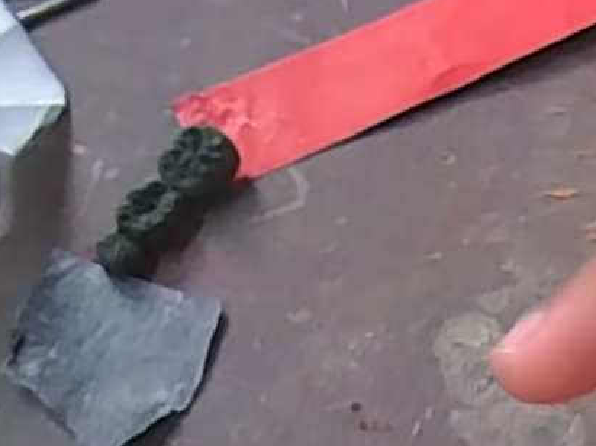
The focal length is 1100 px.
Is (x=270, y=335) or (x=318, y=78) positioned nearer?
(x=270, y=335)

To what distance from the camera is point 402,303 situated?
0.16 meters

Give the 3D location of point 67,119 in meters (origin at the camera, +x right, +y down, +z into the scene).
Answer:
(-0.038, -0.017, 0.191)

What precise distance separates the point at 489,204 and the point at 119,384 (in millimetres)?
61

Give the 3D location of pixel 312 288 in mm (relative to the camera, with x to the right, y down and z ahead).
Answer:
(2, 10, 166)

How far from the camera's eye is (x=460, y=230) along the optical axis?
0.17 m

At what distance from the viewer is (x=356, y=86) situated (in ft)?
0.61

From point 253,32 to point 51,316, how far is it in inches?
2.47

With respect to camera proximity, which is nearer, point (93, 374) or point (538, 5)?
point (93, 374)

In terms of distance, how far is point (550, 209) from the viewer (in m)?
0.17

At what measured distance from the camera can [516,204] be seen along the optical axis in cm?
16.9

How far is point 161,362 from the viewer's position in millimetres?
162

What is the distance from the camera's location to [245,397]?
6.20 inches

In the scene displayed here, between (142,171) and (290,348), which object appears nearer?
(290,348)

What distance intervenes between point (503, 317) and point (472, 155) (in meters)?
0.03

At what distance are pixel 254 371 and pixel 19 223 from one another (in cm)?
4.8

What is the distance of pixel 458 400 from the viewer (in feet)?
0.50

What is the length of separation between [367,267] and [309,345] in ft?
0.05

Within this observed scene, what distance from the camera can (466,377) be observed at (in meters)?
0.15

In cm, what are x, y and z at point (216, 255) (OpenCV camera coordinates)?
(-1.2, 0.5, 17.2)

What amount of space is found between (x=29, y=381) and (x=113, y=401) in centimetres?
1.2
